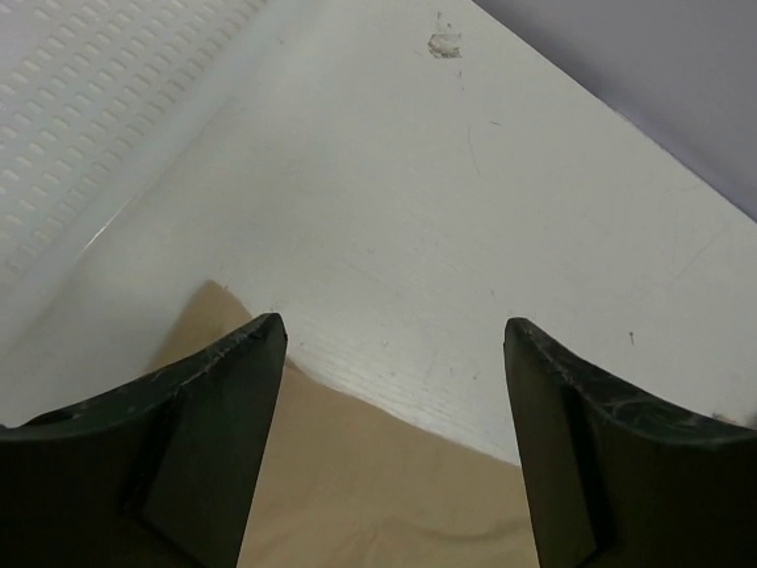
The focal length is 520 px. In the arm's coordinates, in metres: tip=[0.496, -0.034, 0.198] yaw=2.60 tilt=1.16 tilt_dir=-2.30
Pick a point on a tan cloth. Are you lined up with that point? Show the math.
Tan cloth: at (366, 498)
Where the gripper would land if it went straight down: (288, 363)
Offset right in the image ~ 0.050 m
Offset up in the image ~ -0.080 m
Image right, in the arm's axes = (cos(yaw), sin(yaw)) = (cos(2.60), sin(2.60)) = (-0.857, 0.516)
Image up, in the arm's axes = (-sin(yaw), cos(yaw)) = (-0.516, -0.857)
Move = offset right * image right + offset up * image up = 0.050 * (-0.857, 0.516) + (-0.080) * (-0.516, -0.857) = (-0.002, 0.094) m
New position = tip + move = (0.496, -0.034) + (-0.002, 0.094) = (0.494, 0.060) m
Length of the move = sqrt((-0.002)**2 + 0.094**2) = 0.094 m
Lined up (within 0.02 m)? 0.094 >= 0.02, so no
